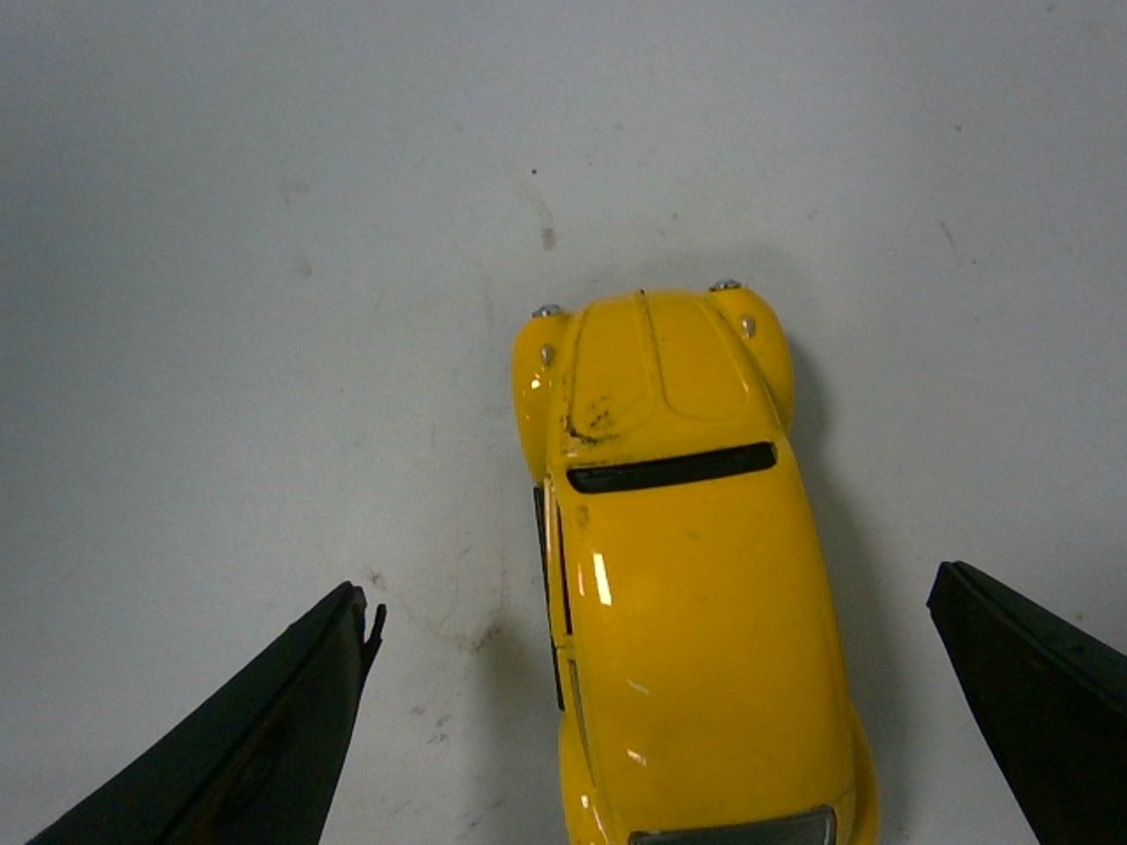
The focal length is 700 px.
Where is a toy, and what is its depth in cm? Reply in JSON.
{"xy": [710, 729], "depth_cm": 8.7}
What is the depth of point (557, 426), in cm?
10.8
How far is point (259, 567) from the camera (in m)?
0.133
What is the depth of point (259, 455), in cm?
13.9
